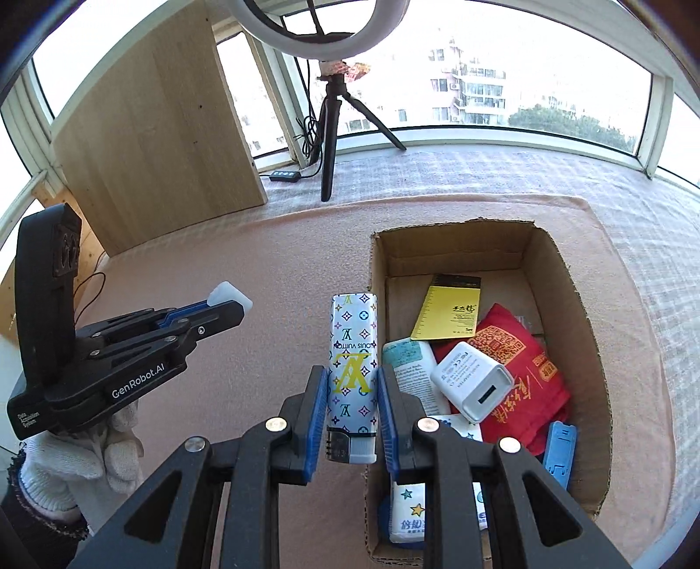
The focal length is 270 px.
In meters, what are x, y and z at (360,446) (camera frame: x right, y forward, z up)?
(0.004, 0.105, -0.061)

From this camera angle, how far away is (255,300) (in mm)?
310

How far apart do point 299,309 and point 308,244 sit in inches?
3.83

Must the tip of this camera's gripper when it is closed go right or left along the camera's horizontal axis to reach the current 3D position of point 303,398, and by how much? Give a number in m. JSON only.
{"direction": "left", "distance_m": 0.019}

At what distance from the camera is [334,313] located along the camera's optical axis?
134 mm

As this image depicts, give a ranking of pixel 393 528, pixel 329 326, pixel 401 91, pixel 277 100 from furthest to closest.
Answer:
1. pixel 401 91
2. pixel 277 100
3. pixel 329 326
4. pixel 393 528

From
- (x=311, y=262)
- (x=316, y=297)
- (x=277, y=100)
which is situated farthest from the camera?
(x=277, y=100)

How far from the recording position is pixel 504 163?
1.230 feet

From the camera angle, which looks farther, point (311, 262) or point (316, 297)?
point (311, 262)

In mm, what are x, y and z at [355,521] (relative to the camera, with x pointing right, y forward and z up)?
(4, 167, -175)

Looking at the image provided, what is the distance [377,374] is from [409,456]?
0.05 metres

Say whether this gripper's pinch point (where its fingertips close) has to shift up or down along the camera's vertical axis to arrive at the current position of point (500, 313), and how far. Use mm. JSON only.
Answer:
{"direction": "up", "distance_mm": 29}

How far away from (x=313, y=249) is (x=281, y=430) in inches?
11.05

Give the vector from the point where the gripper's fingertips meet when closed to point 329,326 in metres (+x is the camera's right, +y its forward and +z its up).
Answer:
(-0.023, 0.142, 0.015)

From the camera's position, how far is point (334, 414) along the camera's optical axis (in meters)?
0.11

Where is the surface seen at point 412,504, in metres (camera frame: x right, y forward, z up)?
(0.031, 0.105, -0.100)

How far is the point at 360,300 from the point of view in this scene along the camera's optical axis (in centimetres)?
13.3

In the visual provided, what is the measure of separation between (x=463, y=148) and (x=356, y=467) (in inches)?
20.65

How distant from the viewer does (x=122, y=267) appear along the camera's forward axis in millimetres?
471

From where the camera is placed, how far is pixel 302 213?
37.4 cm

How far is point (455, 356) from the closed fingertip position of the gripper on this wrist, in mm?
74

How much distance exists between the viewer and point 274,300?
30.4 cm

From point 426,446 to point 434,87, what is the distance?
0.56 m

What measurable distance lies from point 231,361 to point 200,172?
33.7 cm

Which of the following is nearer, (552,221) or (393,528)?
(393,528)

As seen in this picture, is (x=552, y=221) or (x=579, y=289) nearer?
(x=579, y=289)

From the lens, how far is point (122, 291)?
41.4 cm
